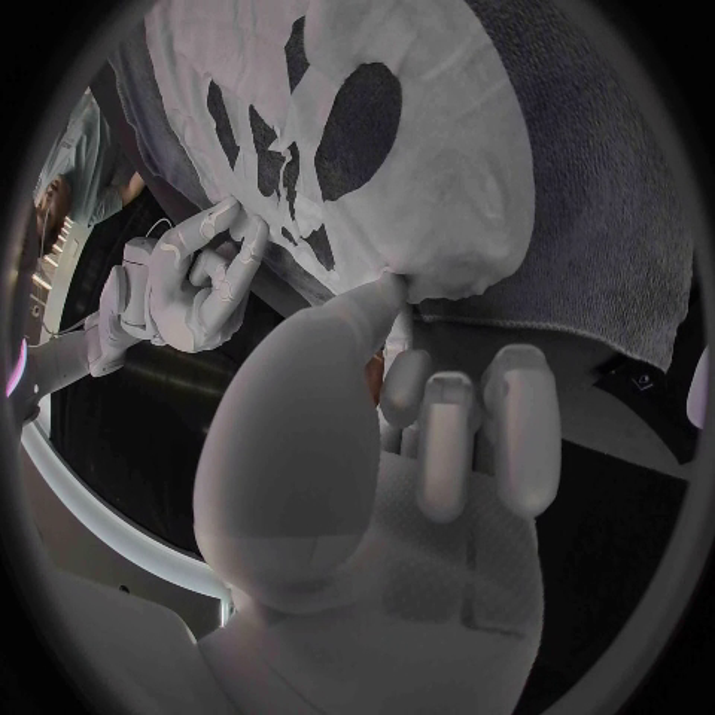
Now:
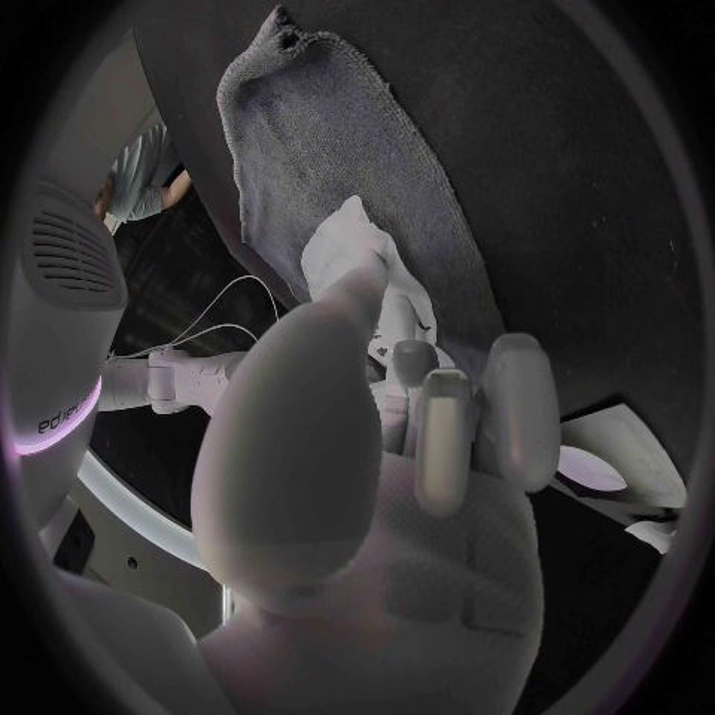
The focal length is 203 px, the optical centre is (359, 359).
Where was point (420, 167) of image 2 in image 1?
moved
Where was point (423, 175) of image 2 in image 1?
moved
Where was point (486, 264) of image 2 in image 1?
moved
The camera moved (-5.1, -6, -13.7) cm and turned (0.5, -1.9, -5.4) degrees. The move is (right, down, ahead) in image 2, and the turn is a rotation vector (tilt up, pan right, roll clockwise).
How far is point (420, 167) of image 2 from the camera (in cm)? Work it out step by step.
In image 1: it moved, so can't triangulate
Depth by eye ≈ 6.5 cm
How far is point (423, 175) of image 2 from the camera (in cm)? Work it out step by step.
In image 1: it moved, so can't triangulate
Depth by eye ≈ 6.6 cm
